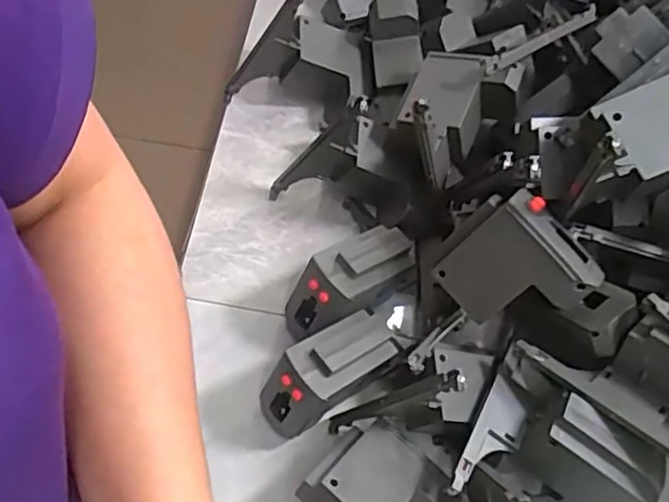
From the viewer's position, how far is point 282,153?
1.965 ft

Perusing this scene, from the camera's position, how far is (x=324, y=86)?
23.52 inches

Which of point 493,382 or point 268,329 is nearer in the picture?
point 493,382

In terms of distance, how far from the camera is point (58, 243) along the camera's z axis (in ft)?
0.955

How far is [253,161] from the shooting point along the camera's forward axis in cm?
59.4

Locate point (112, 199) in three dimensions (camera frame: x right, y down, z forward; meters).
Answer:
(-0.103, -0.024, 0.308)

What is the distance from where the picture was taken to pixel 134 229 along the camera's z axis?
0.309m

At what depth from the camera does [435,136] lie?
486mm

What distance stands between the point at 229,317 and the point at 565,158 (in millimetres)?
267

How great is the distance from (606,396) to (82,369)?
0.306 meters

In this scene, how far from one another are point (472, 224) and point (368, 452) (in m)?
0.163

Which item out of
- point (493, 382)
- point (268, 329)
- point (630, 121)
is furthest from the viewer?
point (268, 329)

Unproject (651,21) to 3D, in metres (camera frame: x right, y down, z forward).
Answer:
(0.201, -0.147, 0.454)

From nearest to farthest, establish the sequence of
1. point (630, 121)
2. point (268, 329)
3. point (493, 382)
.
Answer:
1. point (630, 121)
2. point (493, 382)
3. point (268, 329)

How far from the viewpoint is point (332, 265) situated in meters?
0.469

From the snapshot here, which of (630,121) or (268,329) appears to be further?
(268,329)

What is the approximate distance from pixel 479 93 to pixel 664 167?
16.5cm

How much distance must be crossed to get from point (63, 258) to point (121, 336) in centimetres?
4.3

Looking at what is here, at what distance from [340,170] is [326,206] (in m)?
0.056

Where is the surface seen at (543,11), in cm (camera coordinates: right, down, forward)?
(16.9, -19.6, 57.2)

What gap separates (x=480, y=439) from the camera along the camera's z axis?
428 millimetres

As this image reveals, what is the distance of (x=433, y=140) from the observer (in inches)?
19.15
